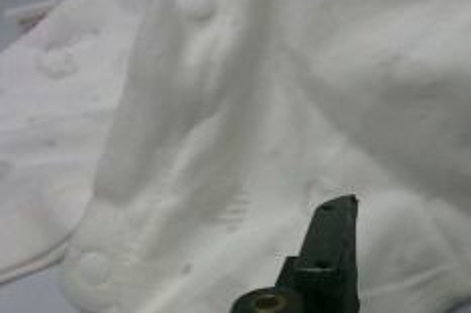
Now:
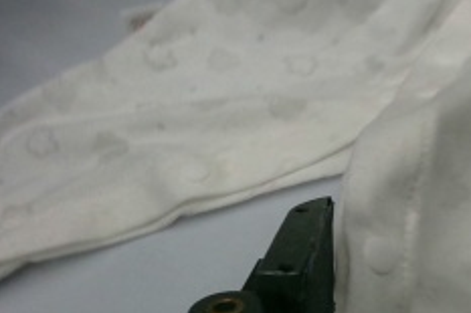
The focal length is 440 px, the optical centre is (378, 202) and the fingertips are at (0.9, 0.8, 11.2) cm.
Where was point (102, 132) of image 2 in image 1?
out of view
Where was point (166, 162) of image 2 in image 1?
[55, 185]
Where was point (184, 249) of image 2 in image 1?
[73, 288]
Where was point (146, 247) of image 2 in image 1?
[29, 288]
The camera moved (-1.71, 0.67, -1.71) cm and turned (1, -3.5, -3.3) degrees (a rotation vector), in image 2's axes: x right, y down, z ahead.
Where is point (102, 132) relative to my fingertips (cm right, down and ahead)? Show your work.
Match in image 1: out of view, so can't triangulate
Estimated depth ~ 18.9 cm
Right of the camera ~ -12.0 cm
Down from the camera ~ -3.1 cm
Offset = (right, down, depth) - fingertips = (-12.0, -3.1, 18.9) - (0.9, 0.8, 11.2) = (-12.9, -3.9, 7.7) cm
Between the fingers? no
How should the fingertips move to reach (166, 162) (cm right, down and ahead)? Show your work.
Match in image 1: (55, 185)
Lens distortion: small
Corrected for the turn = (55, 185) rotated by (-1, 3.5, 3.3) degrees = (96, 176)
Shift in x = 96 - 166 = -70 px
Pixels from centre = 96 - 378 = -282 px
Depth = (focal length * move right - pixels from centre * move ahead) / shift = (440 * (-1.71) - (-282) * (-1.71)) / (-70) = (-752.4 - 482.22) / (-70) = -1234.62 / (-70) = 17.6 cm
Right of the camera = (x - centre x) * depth / focal length = (166 - 378) * 17.6 / 440 = -8.5 cm
Down from the camera = (y - centre y) * depth / focal length = (162 - 202) * 17.6 / 440 = -1.6 cm
Offset = (right, down, depth) - fingertips = (-8.5, -1.6, 17.6) - (0.9, 0.8, 11.2) = (-9.4, -2.4, 6.4) cm
Between the fingers? no
